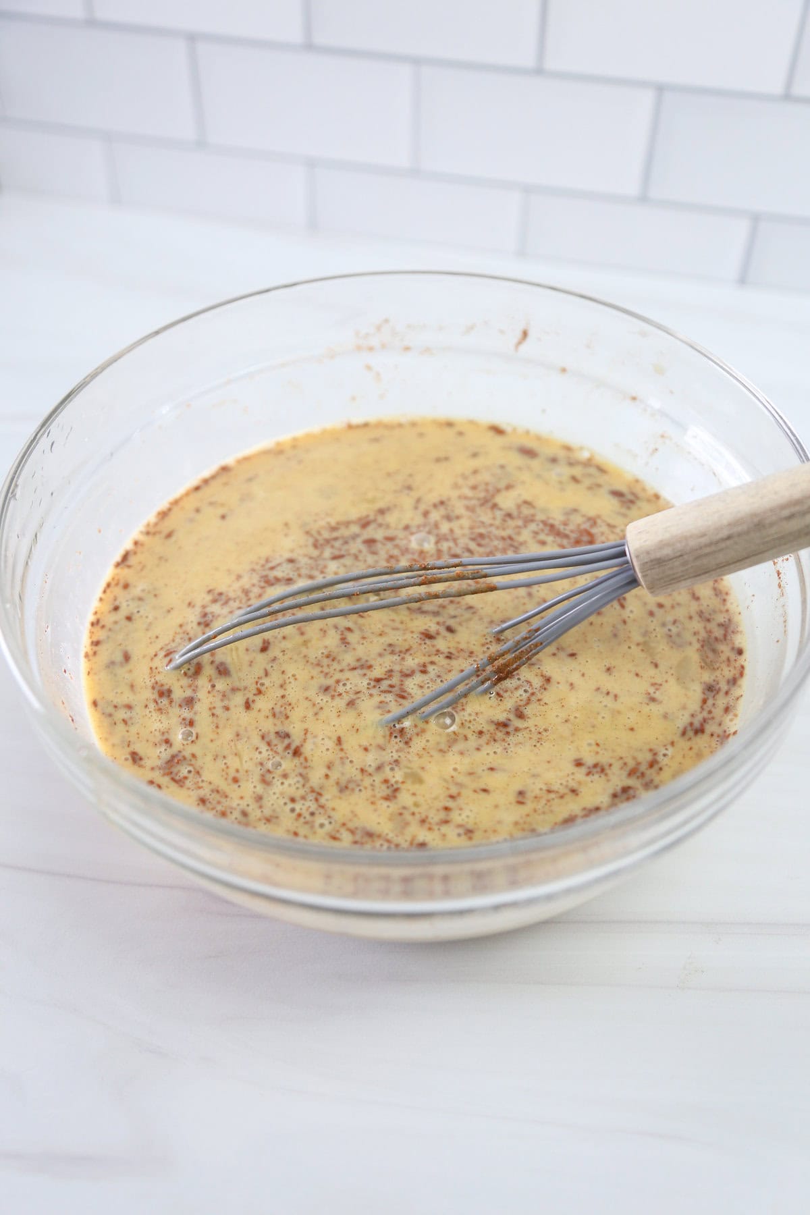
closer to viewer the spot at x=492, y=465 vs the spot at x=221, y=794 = the spot at x=221, y=794
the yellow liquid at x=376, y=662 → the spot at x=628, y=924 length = 11 cm
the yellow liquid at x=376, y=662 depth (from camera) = 55 cm
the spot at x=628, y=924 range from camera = 52 cm
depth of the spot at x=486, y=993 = 50 cm
